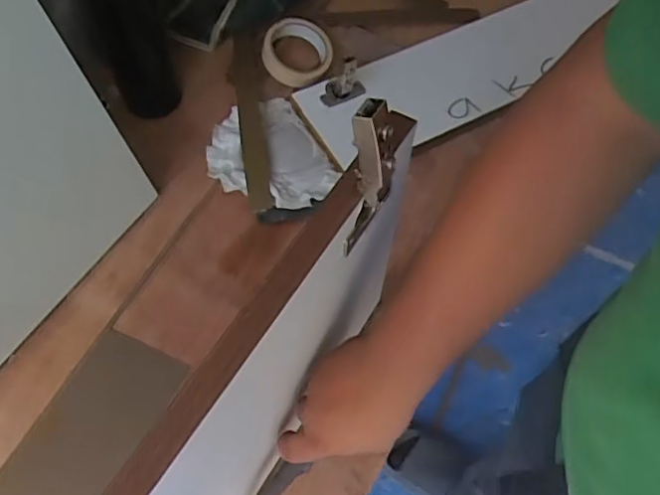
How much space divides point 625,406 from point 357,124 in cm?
20.2

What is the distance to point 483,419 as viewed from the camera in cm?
124.9

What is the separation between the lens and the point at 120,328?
657 mm

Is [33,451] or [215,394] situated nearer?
[215,394]

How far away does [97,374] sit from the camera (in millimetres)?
644

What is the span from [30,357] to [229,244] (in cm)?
25.0

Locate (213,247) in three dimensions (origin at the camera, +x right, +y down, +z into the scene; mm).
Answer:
(-142, -1, 713)

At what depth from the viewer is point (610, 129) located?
0.29 m

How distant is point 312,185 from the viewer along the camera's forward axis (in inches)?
29.31

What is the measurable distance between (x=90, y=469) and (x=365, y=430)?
1.118ft

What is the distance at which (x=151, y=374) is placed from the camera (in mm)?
663

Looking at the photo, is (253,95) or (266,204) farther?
(253,95)

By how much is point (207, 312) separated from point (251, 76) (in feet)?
1.15

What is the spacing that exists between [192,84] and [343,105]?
21.5 cm

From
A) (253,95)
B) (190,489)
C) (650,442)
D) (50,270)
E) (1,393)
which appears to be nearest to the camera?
(650,442)

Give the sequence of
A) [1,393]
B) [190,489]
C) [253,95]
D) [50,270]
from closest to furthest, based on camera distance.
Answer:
[190,489] < [1,393] < [50,270] < [253,95]

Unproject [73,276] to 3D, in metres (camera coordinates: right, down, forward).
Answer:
(-0.302, 0.034, 0.688)

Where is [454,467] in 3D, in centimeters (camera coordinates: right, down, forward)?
(24.2, 42.8, 113.6)

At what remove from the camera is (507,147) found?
13.00 inches

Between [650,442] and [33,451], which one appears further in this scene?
[33,451]

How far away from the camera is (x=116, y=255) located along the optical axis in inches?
27.63

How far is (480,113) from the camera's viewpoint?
31.41 inches

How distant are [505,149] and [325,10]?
0.66m
